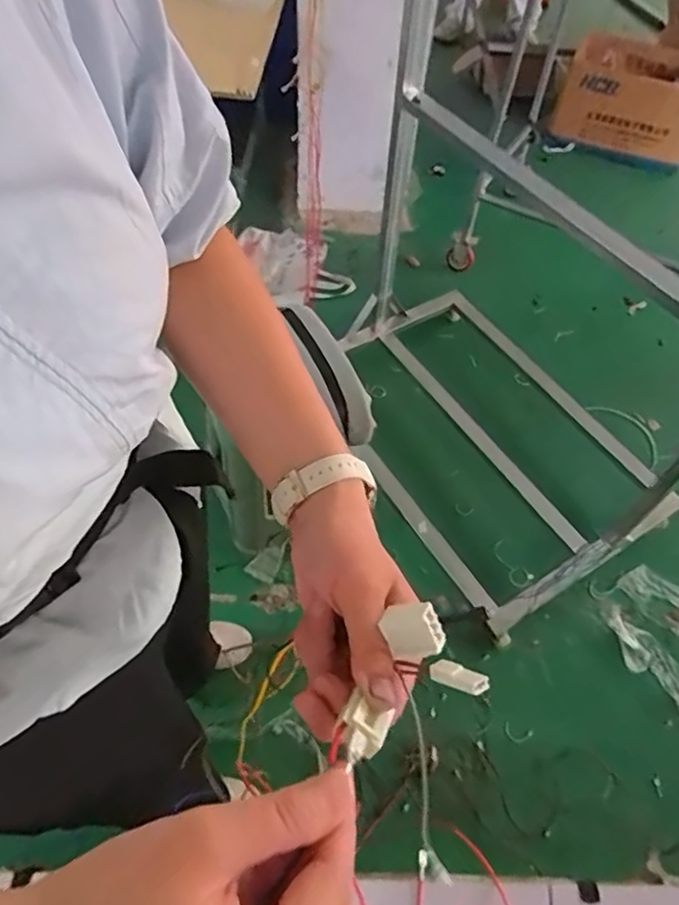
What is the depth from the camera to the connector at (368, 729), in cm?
25.6
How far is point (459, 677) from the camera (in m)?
0.258
